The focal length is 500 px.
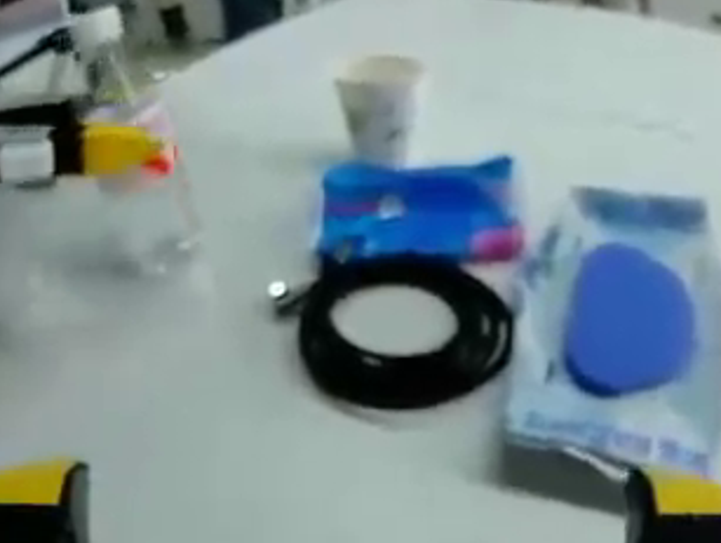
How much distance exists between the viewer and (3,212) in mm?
441

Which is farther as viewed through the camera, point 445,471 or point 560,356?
point 560,356

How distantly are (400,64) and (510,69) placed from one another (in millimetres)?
264

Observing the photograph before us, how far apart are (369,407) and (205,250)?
0.585 feet

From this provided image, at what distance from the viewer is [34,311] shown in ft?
1.022

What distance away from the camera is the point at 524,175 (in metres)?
0.376

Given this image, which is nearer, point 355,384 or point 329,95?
point 355,384

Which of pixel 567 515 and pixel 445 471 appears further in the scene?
pixel 445 471

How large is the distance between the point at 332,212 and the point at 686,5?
9.924 feet

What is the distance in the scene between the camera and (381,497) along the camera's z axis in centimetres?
19.7

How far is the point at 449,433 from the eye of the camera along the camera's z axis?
0.714ft

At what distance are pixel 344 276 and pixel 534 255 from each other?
0.379 feet

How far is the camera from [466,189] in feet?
1.048

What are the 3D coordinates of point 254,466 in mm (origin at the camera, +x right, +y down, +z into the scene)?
(-48, 90, 214)

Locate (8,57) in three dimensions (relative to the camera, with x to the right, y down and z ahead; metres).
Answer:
(-0.448, -0.270, 0.476)

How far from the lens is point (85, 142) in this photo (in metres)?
0.236

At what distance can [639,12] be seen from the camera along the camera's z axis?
2.169m

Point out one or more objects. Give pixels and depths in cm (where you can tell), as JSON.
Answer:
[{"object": "black cable coil", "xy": [405, 334]}, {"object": "blue packet", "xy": [419, 208], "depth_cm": 32.6}, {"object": "paper cup", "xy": [379, 106], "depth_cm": 35.1}, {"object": "bottle", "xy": [144, 200], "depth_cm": 29.6}]
